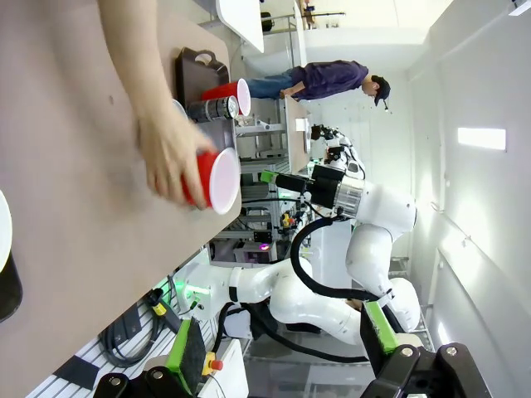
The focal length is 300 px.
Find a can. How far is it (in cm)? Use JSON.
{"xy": [218, 108], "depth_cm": 62.7}
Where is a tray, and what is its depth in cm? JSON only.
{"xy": [196, 76], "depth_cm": 70.3}
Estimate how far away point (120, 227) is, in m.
0.464
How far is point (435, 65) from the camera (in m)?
3.156
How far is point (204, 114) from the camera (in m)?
0.644
